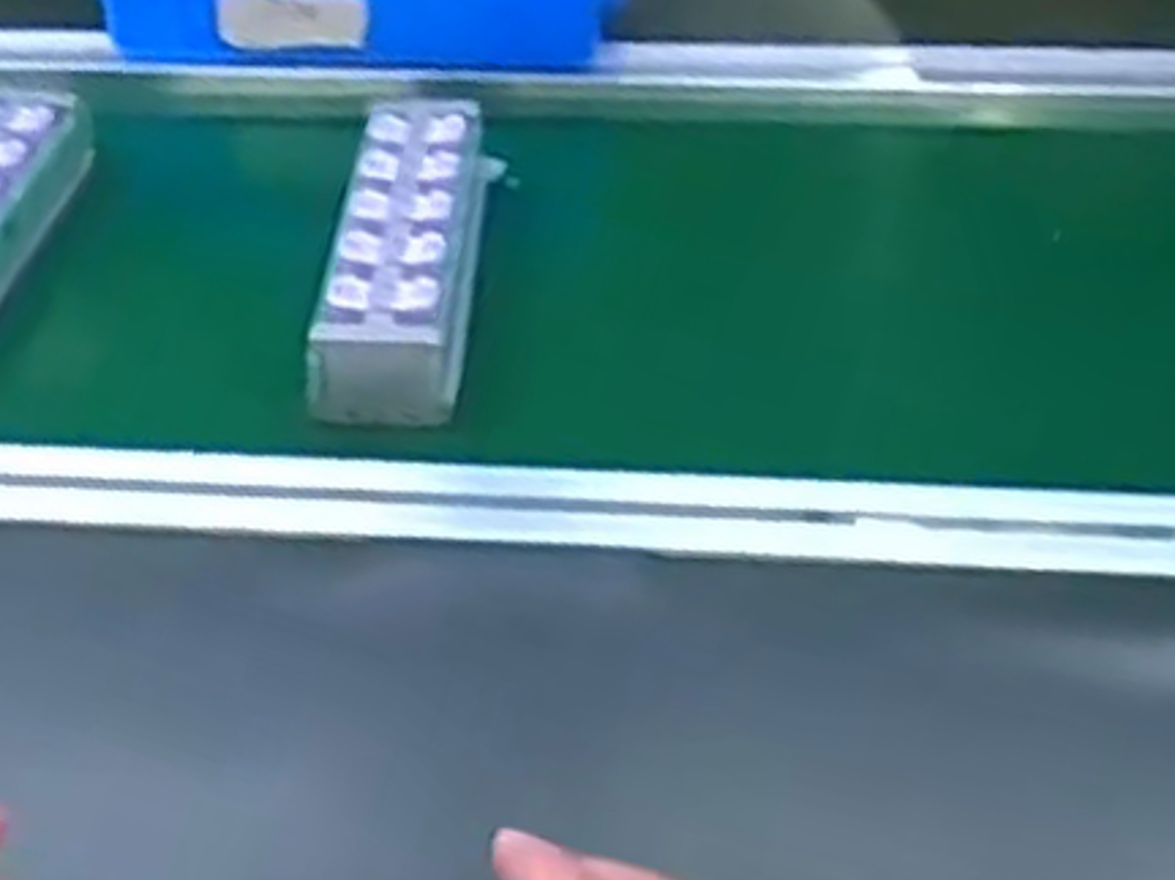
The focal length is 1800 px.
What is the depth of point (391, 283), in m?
0.775
